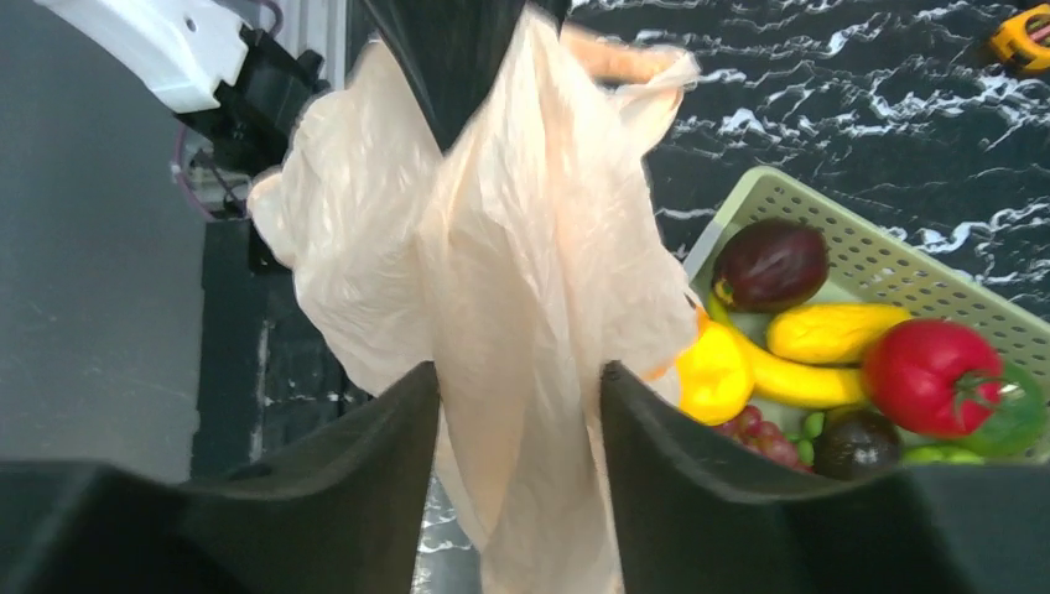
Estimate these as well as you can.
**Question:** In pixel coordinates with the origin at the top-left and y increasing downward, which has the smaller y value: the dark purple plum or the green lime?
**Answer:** The dark purple plum

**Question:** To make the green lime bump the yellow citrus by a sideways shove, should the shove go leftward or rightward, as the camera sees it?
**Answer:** Leftward

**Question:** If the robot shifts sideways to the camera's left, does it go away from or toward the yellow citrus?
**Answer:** Away from

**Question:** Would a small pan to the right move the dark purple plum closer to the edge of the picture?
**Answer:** No

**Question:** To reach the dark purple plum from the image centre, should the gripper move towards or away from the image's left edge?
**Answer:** Away from

